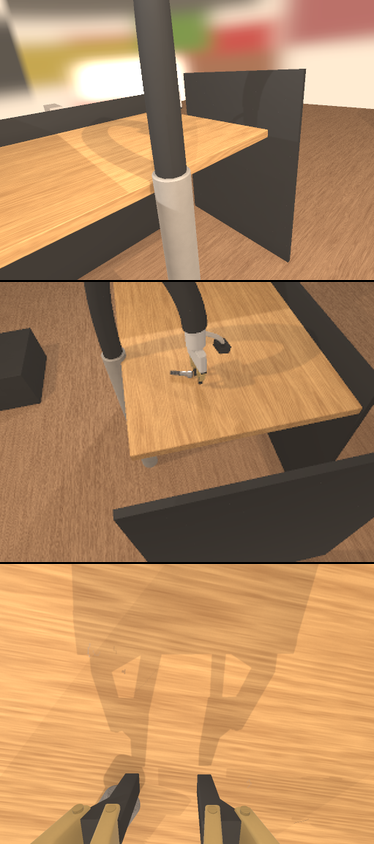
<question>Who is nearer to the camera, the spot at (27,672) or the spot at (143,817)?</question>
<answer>The spot at (27,672).</answer>
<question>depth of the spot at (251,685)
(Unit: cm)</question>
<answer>11.8 cm.</answer>
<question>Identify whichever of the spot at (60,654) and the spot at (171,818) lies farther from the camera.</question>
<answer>The spot at (171,818).</answer>
